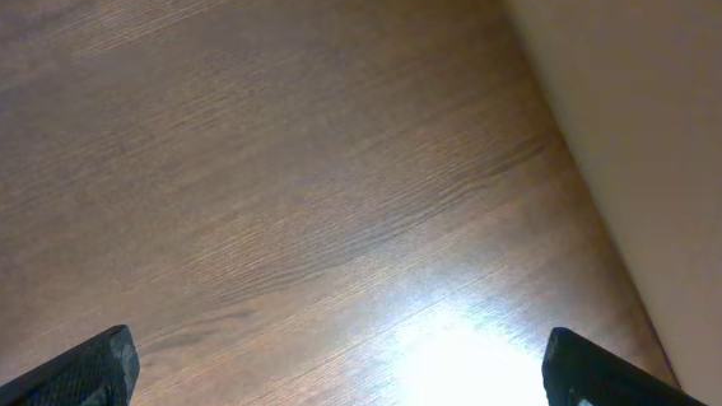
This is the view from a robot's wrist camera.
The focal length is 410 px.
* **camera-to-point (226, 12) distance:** 15 inches
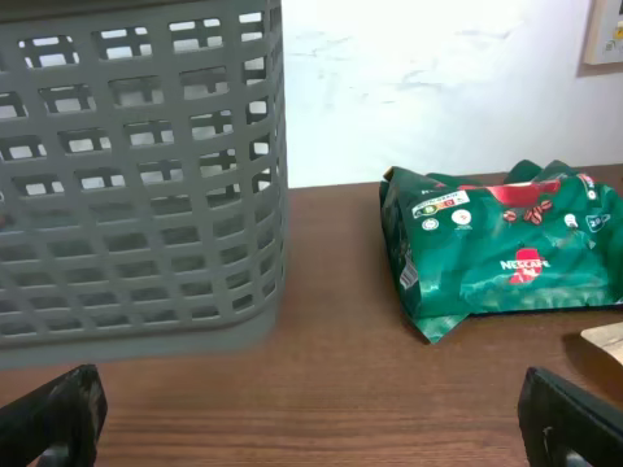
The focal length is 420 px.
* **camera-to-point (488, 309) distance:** 13 inches
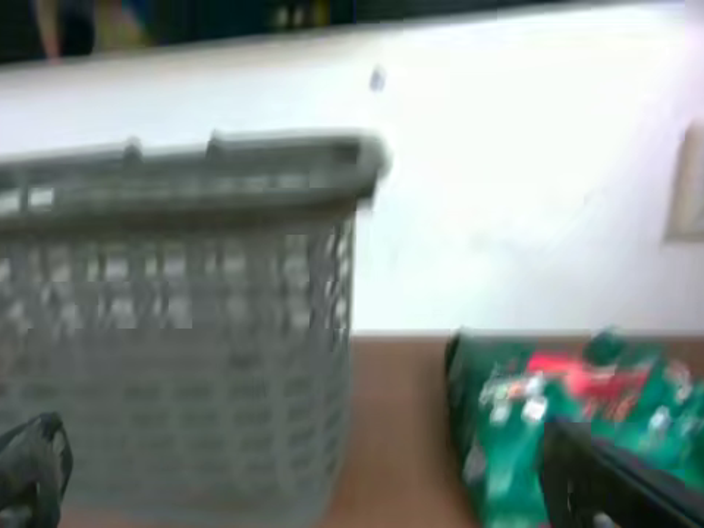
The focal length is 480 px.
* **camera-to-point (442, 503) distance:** 15 inches
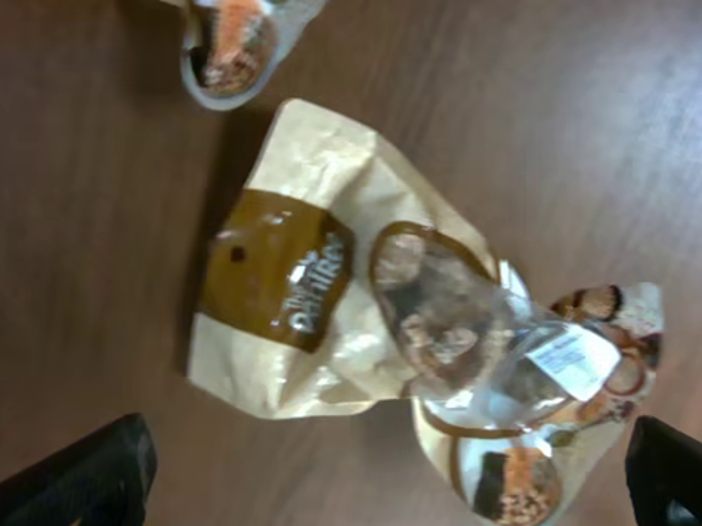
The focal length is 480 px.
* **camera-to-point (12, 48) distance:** 9 inches
